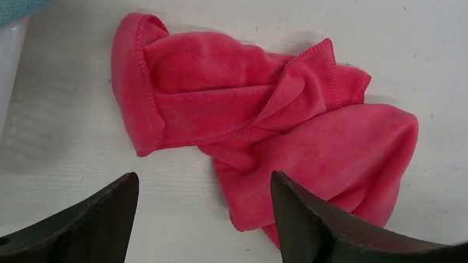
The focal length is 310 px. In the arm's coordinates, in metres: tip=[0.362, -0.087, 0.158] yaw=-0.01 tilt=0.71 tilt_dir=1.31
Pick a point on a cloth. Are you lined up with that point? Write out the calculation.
Cloth: pixel (263, 111)
Where the gripper would land if it went straight down: (181, 131)
Error right in the picture ~ 0.071 m
Error up in the picture ~ 0.018 m
Picture right, in the arm's axes = (cos(yaw), sin(yaw)) = (cos(-0.01), sin(-0.01)) = (1.000, -0.010)
Picture up, in the arm's axes = (-sin(yaw), cos(yaw)) = (0.010, 1.000)
Move = error right * picture right + error up * picture up = 0.071 * (1.000, -0.010) + 0.018 * (0.010, 1.000) = (0.071, 0.017) m
Goal = tip + move = (0.362, -0.087) + (0.071, 0.017) = (0.433, -0.070) m
Length of the move = sqrt(0.071**2 + 0.017**2) = 0.073 m
Lined up (within 0.02 m)? 0.073 >= 0.02, so no
